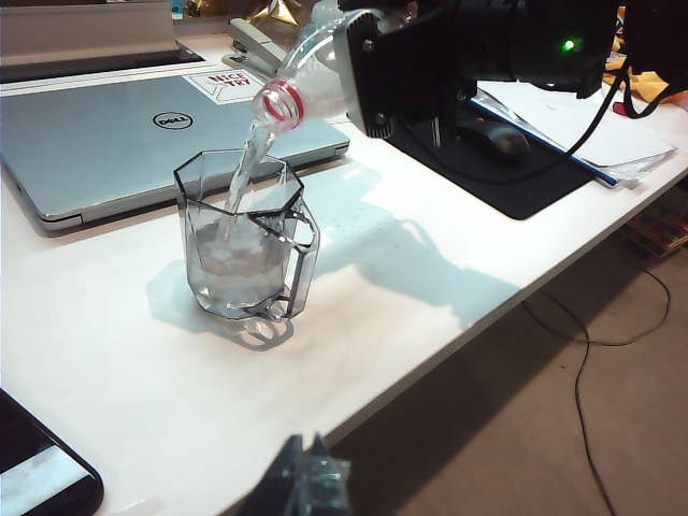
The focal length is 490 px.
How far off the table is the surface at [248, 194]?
0.072 m
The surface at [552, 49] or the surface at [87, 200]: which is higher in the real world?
The surface at [552, 49]
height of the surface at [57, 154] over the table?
0.022 m
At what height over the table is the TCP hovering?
0.185 m
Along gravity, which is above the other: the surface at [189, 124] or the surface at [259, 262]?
The surface at [259, 262]
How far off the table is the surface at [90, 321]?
0.000 m
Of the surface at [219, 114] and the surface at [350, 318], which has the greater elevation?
The surface at [219, 114]
